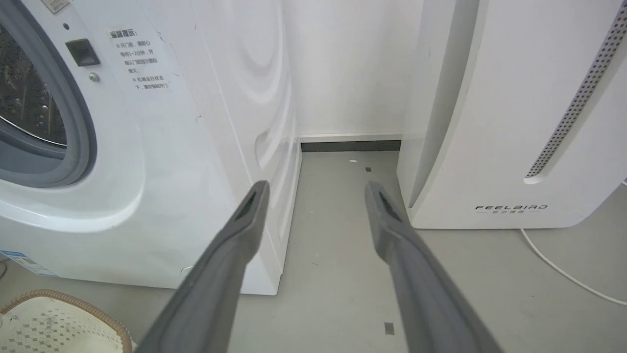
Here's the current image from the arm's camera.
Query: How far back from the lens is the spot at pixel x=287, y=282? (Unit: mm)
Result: Roughly 528 millimetres from the viewpoint.
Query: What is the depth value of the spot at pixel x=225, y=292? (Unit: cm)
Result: Depth: 6.5 centimetres.
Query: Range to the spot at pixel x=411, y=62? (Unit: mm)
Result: It's about 642 millimetres away.
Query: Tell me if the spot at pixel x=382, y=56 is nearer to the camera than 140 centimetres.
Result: Yep.
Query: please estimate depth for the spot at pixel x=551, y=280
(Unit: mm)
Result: That's 466 millimetres.
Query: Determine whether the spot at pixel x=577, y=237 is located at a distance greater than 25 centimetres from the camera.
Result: Yep.
